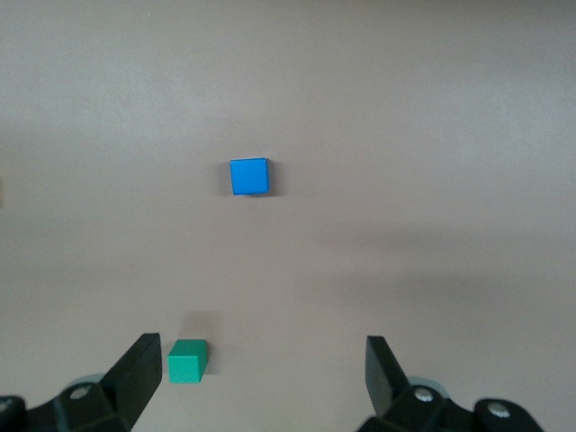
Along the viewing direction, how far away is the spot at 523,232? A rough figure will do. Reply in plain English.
Roughly 56cm from the viewpoint.
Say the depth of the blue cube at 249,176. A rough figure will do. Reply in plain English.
That's 49cm.
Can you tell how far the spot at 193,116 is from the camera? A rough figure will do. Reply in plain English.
It's 52cm away.
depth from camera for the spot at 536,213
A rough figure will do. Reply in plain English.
Around 55cm.
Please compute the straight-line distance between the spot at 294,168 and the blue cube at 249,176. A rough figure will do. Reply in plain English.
It's about 8cm.
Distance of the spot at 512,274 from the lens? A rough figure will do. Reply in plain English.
Around 57cm.
